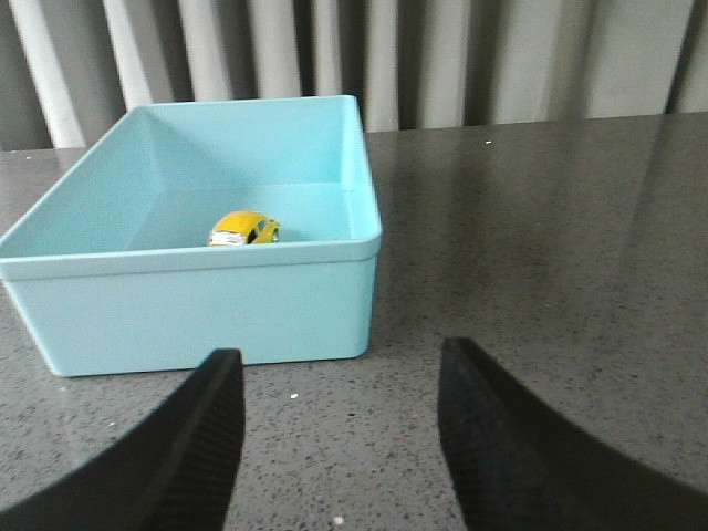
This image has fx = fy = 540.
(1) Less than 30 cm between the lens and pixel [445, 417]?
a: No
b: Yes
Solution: b: Yes
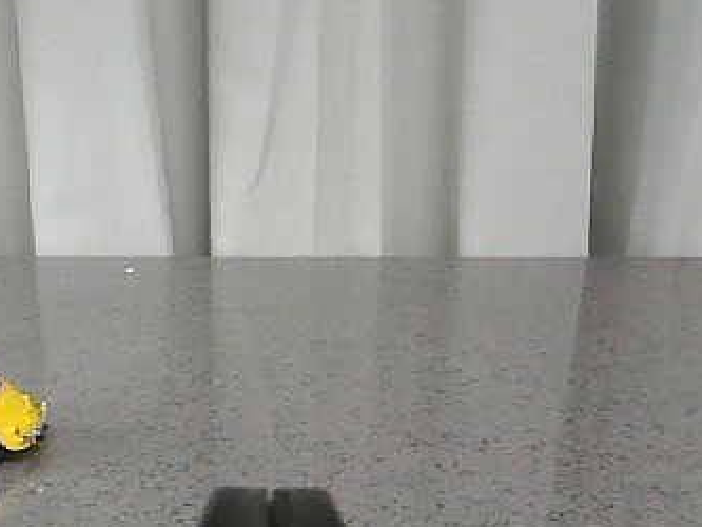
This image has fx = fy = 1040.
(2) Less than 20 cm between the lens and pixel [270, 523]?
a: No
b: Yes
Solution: b: Yes
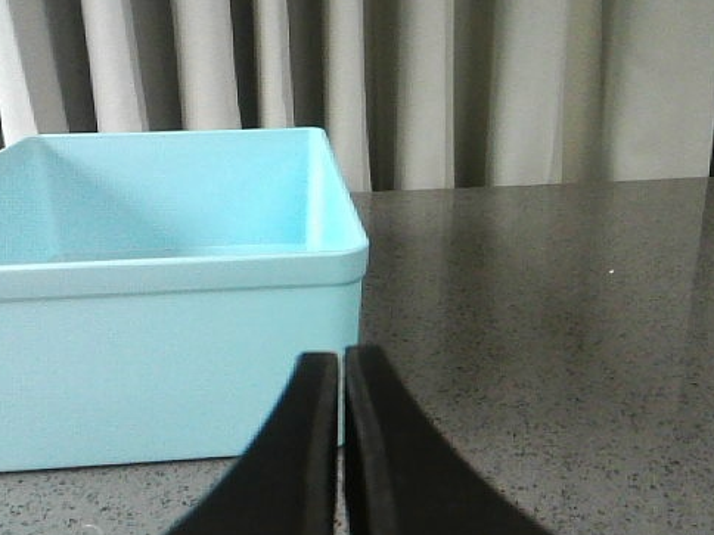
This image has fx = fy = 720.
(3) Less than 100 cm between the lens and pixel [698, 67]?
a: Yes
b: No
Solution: a: Yes
